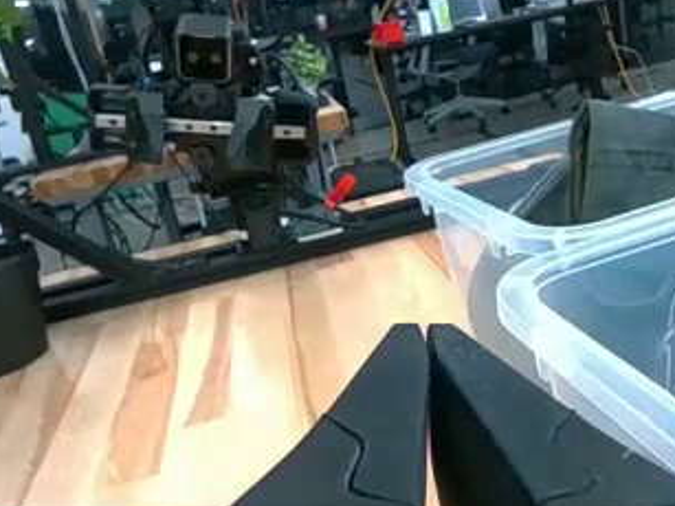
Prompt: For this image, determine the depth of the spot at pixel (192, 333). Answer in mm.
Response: Looks like 646 millimeters.

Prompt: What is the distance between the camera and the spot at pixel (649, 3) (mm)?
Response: The spot at pixel (649, 3) sits about 4470 millimeters away.

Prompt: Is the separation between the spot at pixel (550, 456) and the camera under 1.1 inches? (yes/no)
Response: No.

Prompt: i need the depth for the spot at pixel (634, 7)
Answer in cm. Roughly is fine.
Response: The depth is 449 centimeters.

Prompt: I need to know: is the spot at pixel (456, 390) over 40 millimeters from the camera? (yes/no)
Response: Yes.

